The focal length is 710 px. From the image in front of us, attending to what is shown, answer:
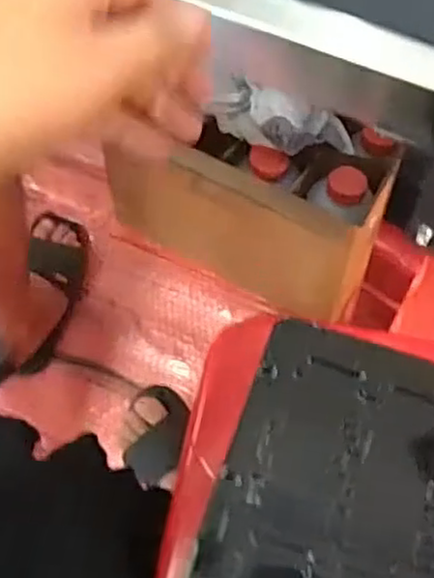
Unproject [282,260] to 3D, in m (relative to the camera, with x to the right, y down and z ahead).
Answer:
(0.089, -0.038, 0.940)

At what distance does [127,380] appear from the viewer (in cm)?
104.7

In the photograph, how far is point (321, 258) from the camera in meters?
0.914

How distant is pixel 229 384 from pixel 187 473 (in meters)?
0.074

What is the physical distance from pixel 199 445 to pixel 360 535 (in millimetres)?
148

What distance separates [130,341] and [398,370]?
62.7cm

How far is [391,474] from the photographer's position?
466mm

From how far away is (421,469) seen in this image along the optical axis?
0.465 meters

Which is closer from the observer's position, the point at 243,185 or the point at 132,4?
the point at 132,4

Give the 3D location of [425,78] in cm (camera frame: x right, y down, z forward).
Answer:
(10.5, -10.5, 34.2)

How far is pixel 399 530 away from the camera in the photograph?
45.5cm

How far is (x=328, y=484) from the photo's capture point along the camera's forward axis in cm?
46.7

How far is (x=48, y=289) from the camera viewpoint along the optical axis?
101.1 cm

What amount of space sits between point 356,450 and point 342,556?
0.066m

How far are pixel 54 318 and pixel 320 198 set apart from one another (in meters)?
0.424

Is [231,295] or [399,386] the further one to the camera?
[231,295]

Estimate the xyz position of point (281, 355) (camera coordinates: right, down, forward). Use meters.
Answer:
(0.045, 0.045, 0.489)

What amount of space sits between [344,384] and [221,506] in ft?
0.373

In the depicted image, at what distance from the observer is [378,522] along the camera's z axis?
0.458 metres

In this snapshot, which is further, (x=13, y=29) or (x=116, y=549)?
(x=116, y=549)

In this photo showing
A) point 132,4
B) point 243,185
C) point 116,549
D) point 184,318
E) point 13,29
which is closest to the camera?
point 13,29

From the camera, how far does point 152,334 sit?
106.9 centimetres

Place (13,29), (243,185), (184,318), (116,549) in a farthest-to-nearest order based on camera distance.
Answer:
(184,318) > (243,185) > (116,549) > (13,29)
